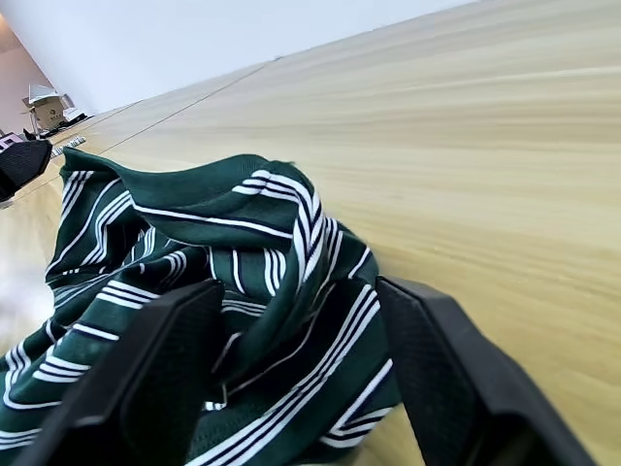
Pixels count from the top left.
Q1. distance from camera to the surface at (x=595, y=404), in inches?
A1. 3.6in

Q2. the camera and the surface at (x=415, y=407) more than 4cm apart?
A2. yes

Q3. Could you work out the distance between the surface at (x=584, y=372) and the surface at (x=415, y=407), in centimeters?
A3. 7.0cm

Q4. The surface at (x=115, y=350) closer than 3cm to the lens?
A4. no

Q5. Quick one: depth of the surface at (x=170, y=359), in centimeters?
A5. 6.5cm

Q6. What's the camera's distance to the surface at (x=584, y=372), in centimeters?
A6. 9.7cm

